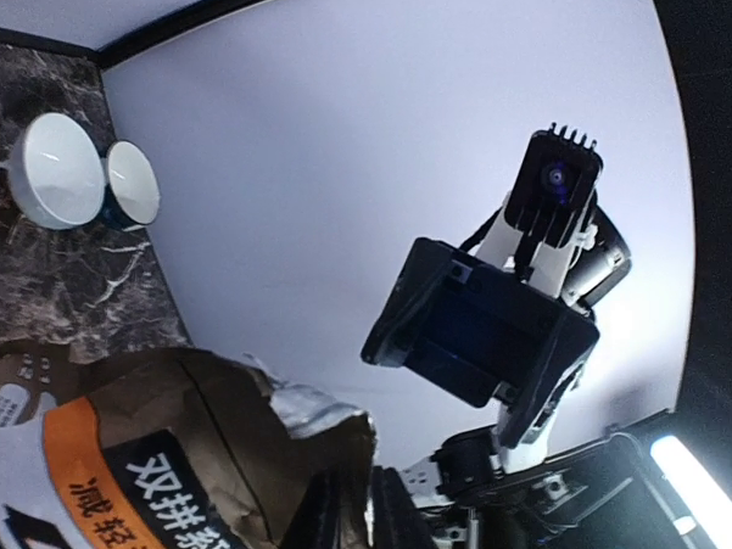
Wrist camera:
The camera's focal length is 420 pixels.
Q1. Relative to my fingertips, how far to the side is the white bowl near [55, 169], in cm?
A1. left by 30.7 centimetres

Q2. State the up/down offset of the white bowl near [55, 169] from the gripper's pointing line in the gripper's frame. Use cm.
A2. up by 3.2 centimetres

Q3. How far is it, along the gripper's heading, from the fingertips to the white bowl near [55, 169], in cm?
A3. 30.0 centimetres

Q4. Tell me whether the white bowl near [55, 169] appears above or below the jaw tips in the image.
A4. above

